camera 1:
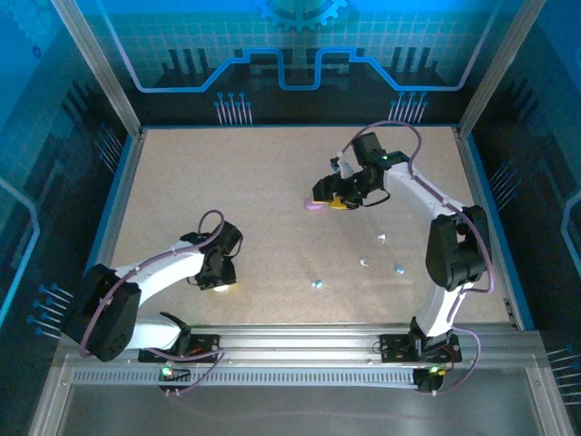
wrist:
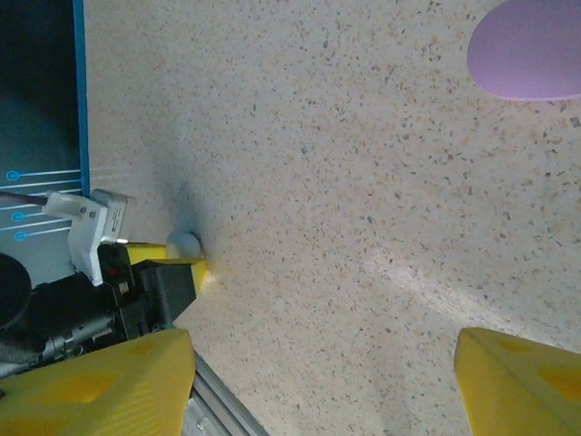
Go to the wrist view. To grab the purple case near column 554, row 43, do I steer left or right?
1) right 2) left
1)

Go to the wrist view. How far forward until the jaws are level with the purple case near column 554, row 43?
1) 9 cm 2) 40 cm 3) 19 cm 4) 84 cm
1)

